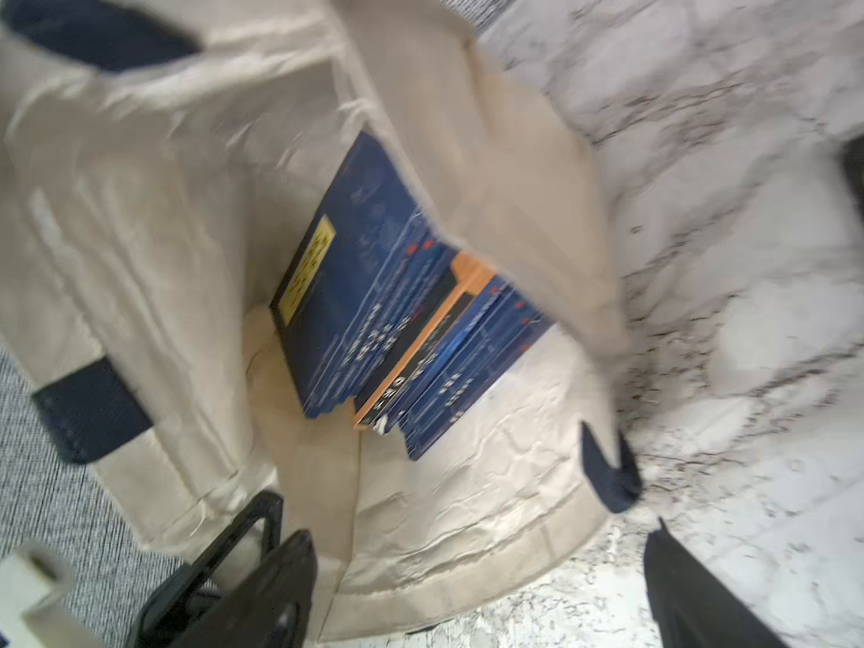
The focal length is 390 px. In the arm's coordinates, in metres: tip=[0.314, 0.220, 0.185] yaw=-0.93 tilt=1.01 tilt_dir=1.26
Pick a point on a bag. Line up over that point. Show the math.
Bag: at (135, 189)
Going straight down, the gripper lands at: (695, 510)
Error right in the picture ≈ -0.168 m
Error up in the picture ≈ 0.141 m
Picture right, in the arm's axes = (cos(yaw), sin(yaw)) = (cos(-0.93), sin(-0.93)) = (0.598, -0.802)
Picture up, in the arm's axes = (-sin(yaw), cos(yaw)) = (0.802, 0.598)
Move = error right * picture right + error up * picture up = -0.168 * (0.598, -0.802) + 0.141 * (0.802, 0.598) = (0.013, 0.219) m
Target = tip + move = (0.314, 0.220) + (0.013, 0.219) = (0.327, 0.439) m
Length of the move = sqrt(0.013^2 + 0.219^2) = 0.219 m
Lined up already (within 0.02 m)? 0.219 >= 0.02, so no
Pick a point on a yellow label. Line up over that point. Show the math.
Yellow label: at (324, 232)
Going straight down, the gripper lands at: (695, 510)
Error right in the picture ≈ -0.216 m
Error up in the picture ≈ 0.189 m
Picture right, in the arm's axes = (cos(yaw), sin(yaw)) = (cos(-0.93), sin(-0.93)) = (0.598, -0.802)
Picture up, in the arm's axes = (-sin(yaw), cos(yaw)) = (0.802, 0.598)
Move = error right * picture right + error up * picture up = -0.216 * (0.598, -0.802) + 0.189 * (0.802, 0.598) = (0.022, 0.286) m
Target = tip + move = (0.314, 0.220) + (0.022, 0.286) = (0.336, 0.506) m
Length of the move = sqrt(0.022^2 + 0.286^2) = 0.287 m
Lined up already (within 0.02 m)? 0.287 >= 0.02, so no
